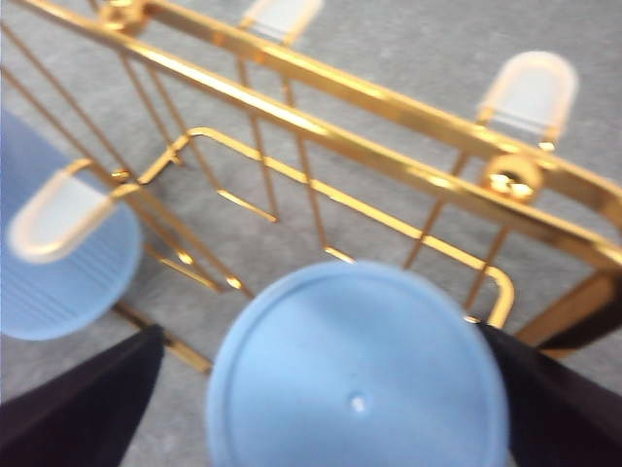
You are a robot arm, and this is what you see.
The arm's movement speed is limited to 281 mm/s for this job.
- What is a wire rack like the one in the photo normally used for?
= Holding or drying cups and dishes
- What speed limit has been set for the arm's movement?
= The arm's speed limit is 281 mm/s.
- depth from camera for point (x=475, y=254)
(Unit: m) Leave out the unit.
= 0.245
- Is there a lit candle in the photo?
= No, there is no lit candle in view.
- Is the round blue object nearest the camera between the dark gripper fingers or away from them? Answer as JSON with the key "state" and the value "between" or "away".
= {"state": "between"}
